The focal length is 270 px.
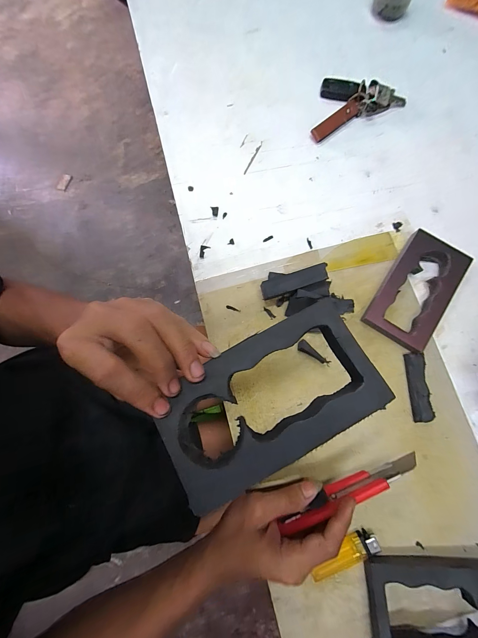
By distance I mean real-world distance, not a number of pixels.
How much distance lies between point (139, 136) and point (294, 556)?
1.561m

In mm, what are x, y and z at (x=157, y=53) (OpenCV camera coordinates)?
(-139, -451, 452)

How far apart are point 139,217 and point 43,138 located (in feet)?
2.366

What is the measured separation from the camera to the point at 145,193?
3.882ft

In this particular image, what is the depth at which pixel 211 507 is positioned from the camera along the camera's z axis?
158 mm

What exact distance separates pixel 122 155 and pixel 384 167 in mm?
1290

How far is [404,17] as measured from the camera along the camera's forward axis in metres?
0.437

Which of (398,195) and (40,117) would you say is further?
(40,117)

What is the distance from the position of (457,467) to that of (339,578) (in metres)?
0.186

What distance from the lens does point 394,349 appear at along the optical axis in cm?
33.8

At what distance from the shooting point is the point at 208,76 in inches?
17.31

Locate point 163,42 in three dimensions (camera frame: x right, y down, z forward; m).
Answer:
(-0.130, -0.476, 0.458)

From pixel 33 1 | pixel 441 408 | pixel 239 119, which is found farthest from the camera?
pixel 33 1

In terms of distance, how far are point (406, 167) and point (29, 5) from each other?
8.254ft

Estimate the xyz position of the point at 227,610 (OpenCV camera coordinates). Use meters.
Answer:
(-0.037, 0.981, 0.894)

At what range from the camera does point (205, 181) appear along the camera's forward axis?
0.401 m

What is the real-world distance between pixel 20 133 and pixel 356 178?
5.741ft

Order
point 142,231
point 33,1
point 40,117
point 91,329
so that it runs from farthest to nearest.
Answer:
1. point 33,1
2. point 40,117
3. point 142,231
4. point 91,329

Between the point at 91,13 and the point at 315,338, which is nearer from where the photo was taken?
the point at 315,338

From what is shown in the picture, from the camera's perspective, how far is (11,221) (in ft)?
4.180

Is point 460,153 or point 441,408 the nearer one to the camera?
point 441,408

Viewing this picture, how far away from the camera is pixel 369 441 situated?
0.319 meters

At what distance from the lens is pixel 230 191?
1.303 ft
